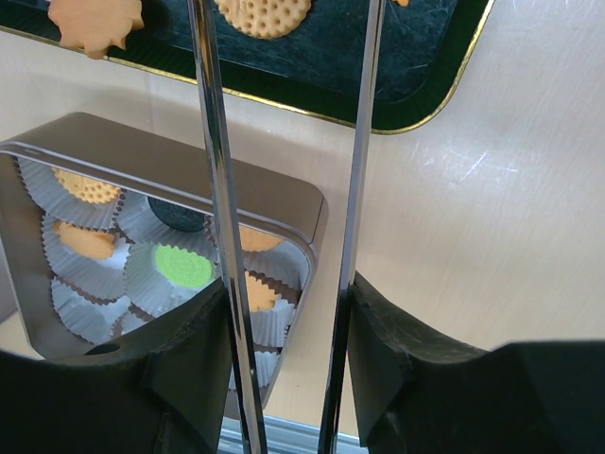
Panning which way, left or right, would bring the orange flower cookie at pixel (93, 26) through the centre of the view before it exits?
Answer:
Left.
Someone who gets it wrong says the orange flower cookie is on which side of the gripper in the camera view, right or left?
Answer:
Right.
